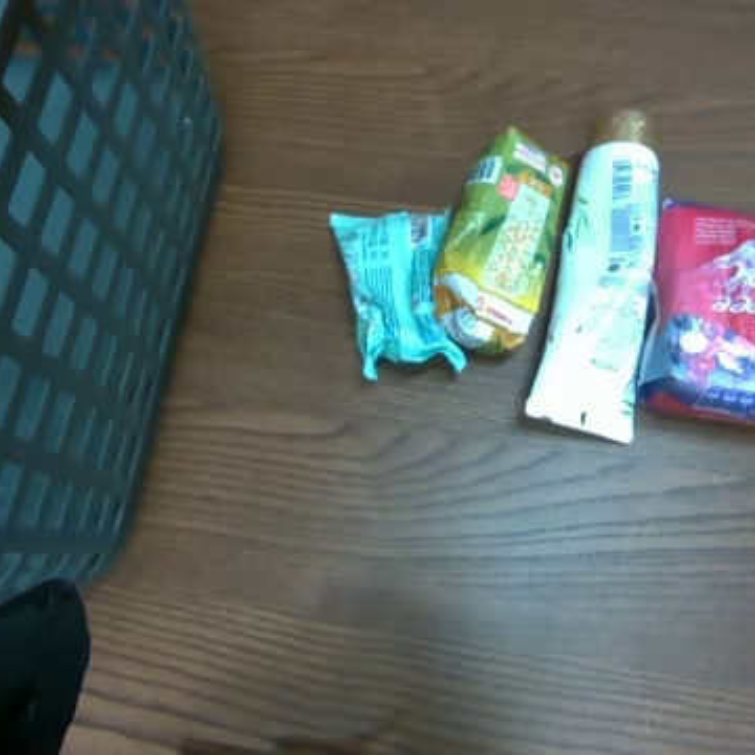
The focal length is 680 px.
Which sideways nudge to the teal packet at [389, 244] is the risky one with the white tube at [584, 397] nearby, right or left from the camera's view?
right
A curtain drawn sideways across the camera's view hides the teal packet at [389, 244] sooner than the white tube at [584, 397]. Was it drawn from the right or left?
left
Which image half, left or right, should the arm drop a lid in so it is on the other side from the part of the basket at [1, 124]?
right
